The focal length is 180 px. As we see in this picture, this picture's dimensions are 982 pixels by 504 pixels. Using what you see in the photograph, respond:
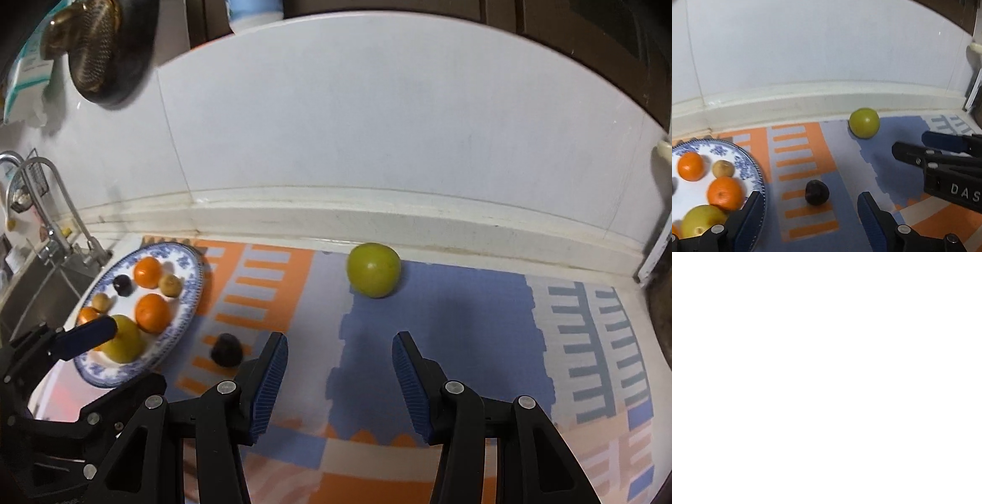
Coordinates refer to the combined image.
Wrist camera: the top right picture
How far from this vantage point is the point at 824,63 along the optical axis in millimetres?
290

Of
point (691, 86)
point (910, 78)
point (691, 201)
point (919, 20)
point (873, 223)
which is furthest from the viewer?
point (910, 78)

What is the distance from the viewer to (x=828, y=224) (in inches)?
6.54

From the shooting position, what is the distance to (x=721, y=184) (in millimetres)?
149

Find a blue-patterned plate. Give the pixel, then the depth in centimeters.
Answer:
(752, 166), 20.1 centimeters

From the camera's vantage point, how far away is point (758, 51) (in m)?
0.24

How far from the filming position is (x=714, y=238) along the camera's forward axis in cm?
5.5

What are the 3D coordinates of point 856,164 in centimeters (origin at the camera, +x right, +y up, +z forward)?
(4.1, -5.2, 24.1)

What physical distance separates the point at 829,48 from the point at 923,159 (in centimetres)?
22.7

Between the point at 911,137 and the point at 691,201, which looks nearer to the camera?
the point at 691,201

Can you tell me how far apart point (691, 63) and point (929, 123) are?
474 mm

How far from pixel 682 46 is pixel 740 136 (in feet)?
0.59

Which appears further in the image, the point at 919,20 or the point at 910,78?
the point at 910,78

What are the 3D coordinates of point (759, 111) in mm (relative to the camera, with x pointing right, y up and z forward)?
(-113, 27, 285)

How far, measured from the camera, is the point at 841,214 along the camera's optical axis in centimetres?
17.7

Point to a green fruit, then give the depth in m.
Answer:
(864, 123), 0.263 m

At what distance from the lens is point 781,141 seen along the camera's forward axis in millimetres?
258

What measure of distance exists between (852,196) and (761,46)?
9.63 inches

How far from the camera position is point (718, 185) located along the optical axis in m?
0.15

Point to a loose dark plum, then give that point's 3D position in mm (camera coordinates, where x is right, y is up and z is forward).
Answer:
(817, 192), at (-9, -69, 175)
